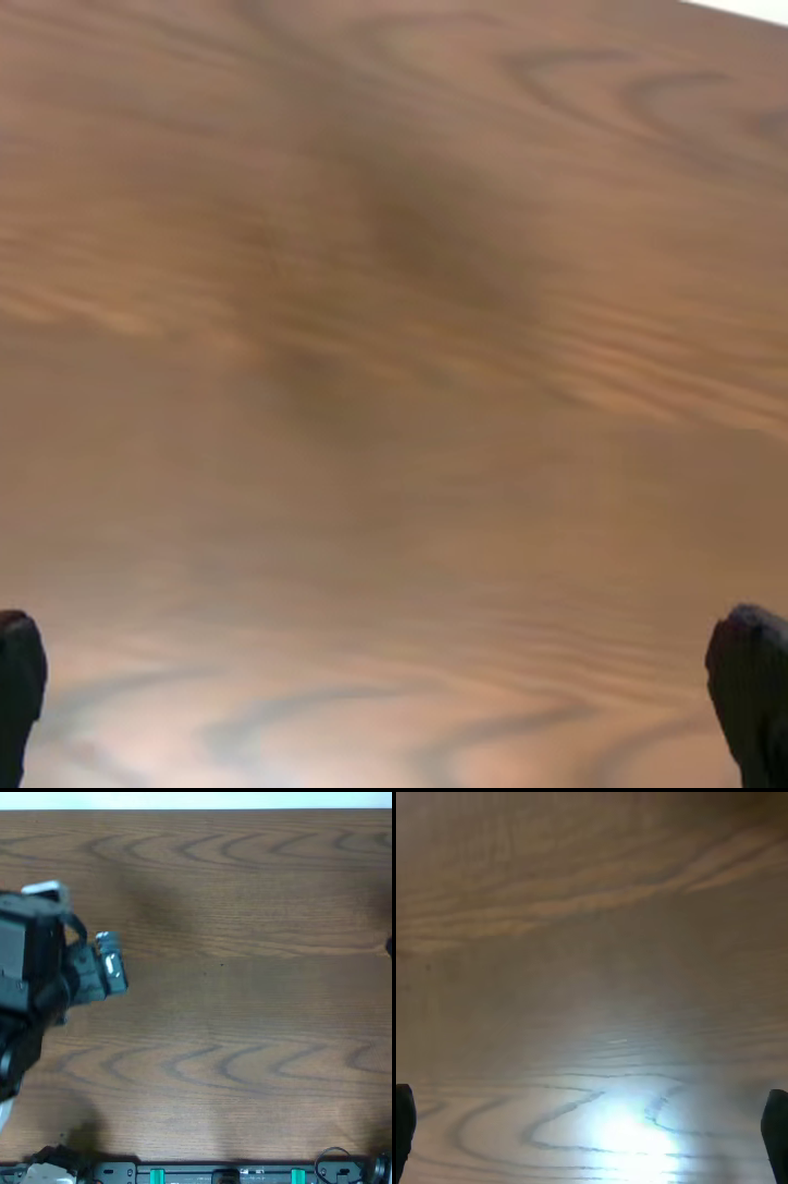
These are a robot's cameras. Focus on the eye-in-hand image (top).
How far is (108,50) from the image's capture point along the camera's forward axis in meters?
0.467

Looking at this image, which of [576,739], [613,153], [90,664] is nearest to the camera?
[90,664]

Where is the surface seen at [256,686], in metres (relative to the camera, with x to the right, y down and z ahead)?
(-0.075, 0.161, 0.389)

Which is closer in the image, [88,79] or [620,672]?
[620,672]

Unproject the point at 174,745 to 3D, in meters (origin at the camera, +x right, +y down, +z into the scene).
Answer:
(-0.117, 0.187, 0.374)

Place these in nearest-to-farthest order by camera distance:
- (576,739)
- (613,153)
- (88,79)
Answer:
(576,739)
(88,79)
(613,153)

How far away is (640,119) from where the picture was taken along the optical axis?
1.739ft

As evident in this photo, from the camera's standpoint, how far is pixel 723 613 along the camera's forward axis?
0.448 m

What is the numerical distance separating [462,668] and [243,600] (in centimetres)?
13.2

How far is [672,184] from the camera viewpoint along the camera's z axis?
52.1 cm

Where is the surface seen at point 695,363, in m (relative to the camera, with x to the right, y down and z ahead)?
(0.205, -0.020, 0.489)

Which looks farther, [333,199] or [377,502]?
[333,199]

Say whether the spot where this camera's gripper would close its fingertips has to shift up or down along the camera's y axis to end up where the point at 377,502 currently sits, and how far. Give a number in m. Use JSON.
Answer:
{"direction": "down", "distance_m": 0.031}

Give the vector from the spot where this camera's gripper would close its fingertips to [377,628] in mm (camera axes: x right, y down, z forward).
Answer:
(-7, 101, 313)

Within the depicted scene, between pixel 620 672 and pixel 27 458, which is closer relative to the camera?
pixel 27 458

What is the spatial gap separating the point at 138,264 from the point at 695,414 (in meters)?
0.374

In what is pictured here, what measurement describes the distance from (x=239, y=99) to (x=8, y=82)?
0.483 ft

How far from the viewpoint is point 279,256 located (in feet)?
1.487

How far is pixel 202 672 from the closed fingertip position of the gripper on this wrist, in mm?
329

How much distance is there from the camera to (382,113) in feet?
1.614

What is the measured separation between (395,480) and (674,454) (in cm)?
18.8

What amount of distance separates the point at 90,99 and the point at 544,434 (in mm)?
365

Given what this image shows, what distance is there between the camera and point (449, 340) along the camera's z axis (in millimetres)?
460

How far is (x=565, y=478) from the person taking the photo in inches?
17.78

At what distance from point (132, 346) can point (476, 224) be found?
0.237 metres

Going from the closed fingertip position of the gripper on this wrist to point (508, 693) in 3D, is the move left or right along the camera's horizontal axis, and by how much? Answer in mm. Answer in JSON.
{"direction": "right", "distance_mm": 69}

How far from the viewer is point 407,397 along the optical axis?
0.446 metres
